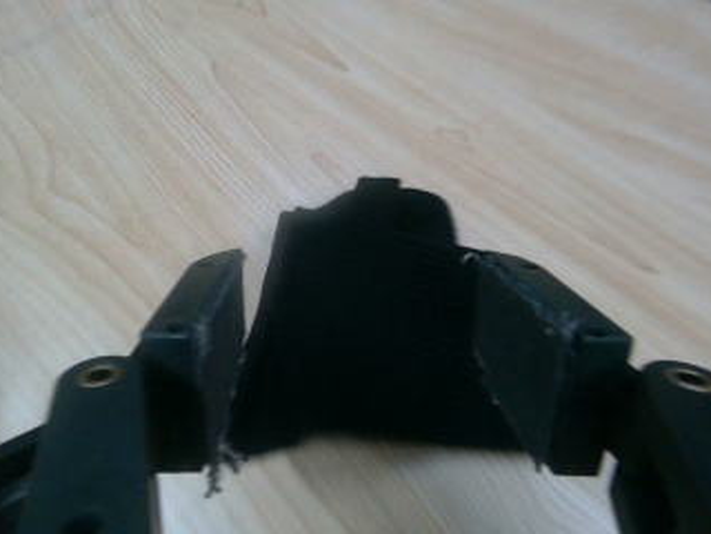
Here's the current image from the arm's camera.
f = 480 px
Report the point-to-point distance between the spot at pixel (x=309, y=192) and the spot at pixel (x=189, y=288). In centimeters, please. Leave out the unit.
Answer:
14.3
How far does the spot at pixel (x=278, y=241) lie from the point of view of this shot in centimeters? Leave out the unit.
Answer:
20.1
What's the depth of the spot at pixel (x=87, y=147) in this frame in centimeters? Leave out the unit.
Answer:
23.4
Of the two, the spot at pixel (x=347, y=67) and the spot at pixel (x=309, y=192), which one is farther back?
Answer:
spot at pixel (x=347, y=67)
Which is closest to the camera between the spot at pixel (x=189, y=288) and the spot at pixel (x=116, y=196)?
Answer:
spot at pixel (x=189, y=288)
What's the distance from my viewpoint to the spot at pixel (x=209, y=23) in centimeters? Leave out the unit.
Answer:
28.7
